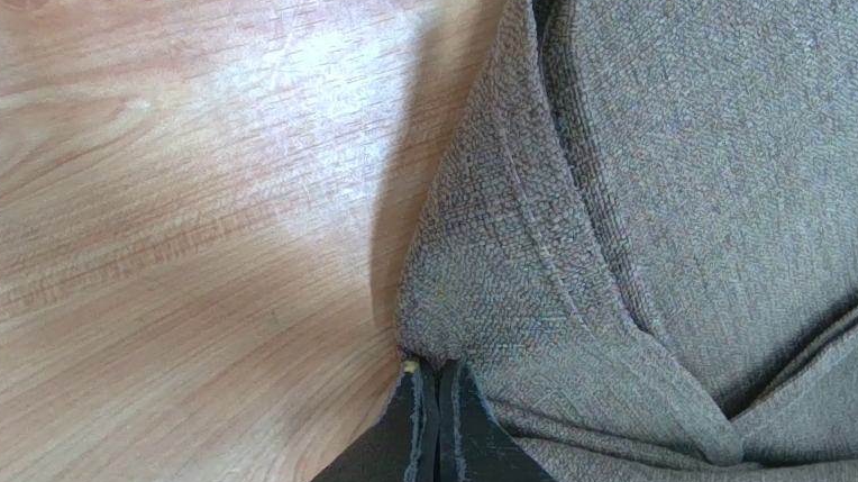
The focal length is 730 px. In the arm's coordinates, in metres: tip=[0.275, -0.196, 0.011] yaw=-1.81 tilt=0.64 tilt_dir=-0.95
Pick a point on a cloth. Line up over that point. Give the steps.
Cloth: at (794, 161)
Going straight down, the gripper lands at: (429, 370)
Error right in the picture ≈ 0.097 m
Error up in the picture ≈ 0.035 m
Picture right, in the arm's axes = (cos(yaw), sin(yaw)) = (cos(-1.81), sin(-1.81)) = (-0.237, -0.972)
Picture up, in the arm's axes = (-sin(yaw), cos(yaw)) = (0.972, -0.237)
Move = error right · picture right + error up · picture up = 0.097 · (-0.237, -0.972) + 0.035 · (0.972, -0.237) = (0.011, -0.103) m
New position = tip + move = (0.275, -0.196) + (0.011, -0.103) = (0.286, -0.299) m
Length of the move = √(0.011² + (-0.103)²) = 0.104 m
Lined up before moving (within 0.02 m)? 0.104 ≥ 0.02, so no
